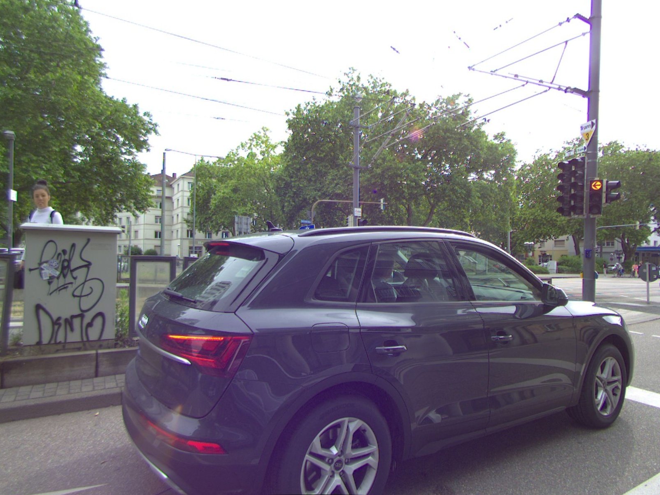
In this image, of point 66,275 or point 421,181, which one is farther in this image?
point 421,181

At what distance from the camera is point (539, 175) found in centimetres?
7314

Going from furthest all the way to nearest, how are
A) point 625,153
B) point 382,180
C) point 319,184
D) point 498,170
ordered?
point 625,153
point 319,184
point 498,170
point 382,180

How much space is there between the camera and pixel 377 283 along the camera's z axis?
12.0 feet

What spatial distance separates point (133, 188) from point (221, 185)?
27.5 metres

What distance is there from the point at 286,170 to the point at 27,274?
42148 millimetres

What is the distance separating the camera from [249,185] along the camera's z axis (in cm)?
6230

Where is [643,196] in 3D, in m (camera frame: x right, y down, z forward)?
(44.62, -6.94, 59.19)

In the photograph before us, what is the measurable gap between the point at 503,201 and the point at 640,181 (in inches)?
1209

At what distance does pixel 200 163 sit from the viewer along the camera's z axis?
210 ft

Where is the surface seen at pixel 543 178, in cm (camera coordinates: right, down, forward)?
(3744, -1167, 7254)

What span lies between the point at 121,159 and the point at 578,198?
106 feet

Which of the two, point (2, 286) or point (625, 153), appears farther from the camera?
point (625, 153)

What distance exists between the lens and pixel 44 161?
24.5m

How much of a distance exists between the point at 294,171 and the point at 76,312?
43.9 metres

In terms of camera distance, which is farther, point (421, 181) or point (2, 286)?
point (421, 181)

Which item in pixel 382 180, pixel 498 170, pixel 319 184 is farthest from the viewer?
pixel 319 184

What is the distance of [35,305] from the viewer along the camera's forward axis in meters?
3.83

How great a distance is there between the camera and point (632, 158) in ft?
198

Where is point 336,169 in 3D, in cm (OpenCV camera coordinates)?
(74, -847, 4598)

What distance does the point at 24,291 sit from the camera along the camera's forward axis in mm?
3832

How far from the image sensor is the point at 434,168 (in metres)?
38.1

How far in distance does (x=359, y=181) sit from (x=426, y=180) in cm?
606
